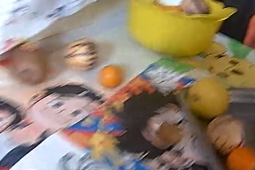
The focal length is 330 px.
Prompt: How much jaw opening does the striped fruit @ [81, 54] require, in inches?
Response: A gripper closing on the striped fruit @ [81, 54] needs an opening of about 2.0 in.

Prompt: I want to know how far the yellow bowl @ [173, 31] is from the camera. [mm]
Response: The yellow bowl @ [173, 31] appears at a camera distance of 564 mm.

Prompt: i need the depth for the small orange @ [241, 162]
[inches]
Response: Relative to the camera, the small orange @ [241, 162] sits at a depth of 13.6 in.

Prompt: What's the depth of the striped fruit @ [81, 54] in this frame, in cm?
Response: In this image, the depth of the striped fruit @ [81, 54] is roughly 46.8 cm.

